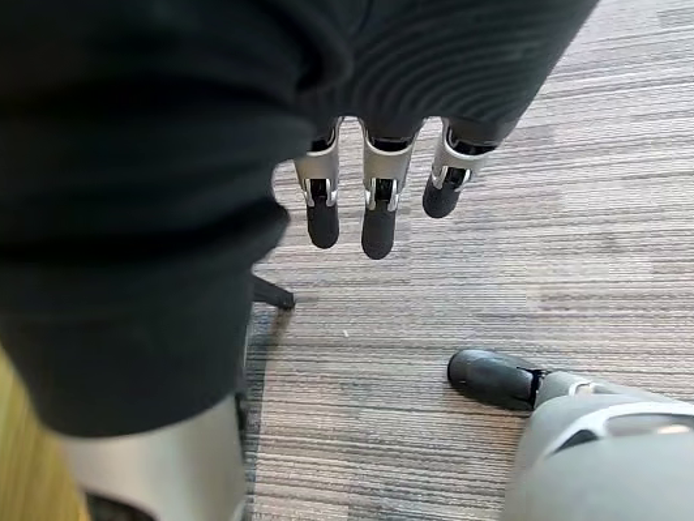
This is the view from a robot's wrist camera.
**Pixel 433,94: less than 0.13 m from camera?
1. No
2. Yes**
2.

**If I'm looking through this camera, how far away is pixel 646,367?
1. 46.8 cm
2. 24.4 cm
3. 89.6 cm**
1.

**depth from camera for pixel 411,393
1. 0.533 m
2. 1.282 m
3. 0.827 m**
1.

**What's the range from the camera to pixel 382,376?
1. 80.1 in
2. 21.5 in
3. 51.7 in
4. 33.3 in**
2.

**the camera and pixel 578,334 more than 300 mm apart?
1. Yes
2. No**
1.

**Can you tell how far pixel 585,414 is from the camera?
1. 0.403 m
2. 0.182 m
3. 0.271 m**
2.

